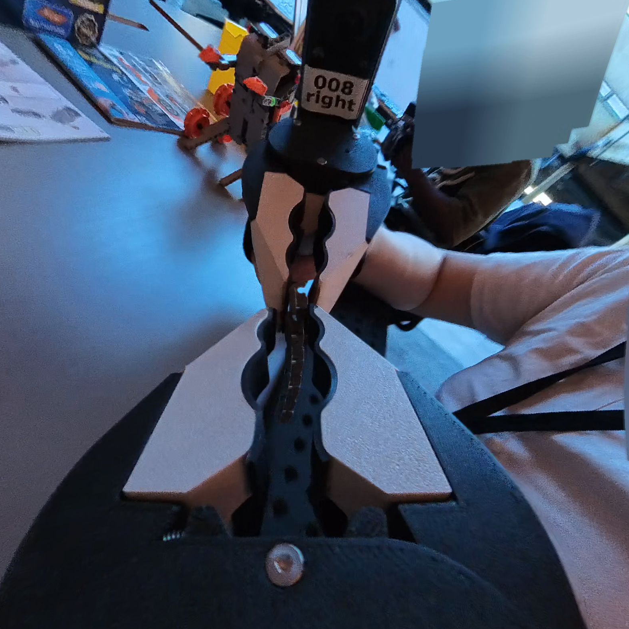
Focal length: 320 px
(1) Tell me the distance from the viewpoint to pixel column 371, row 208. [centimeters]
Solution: 20.1 centimeters
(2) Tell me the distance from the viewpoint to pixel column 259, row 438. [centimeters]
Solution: 7.4 centimeters
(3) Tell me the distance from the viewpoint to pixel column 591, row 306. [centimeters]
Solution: 32.7 centimeters
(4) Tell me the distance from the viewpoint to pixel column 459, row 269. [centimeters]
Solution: 43.8 centimeters
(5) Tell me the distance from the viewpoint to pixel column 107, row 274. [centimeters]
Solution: 21.9 centimeters
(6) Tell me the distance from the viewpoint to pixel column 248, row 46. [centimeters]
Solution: 35.4 centimeters
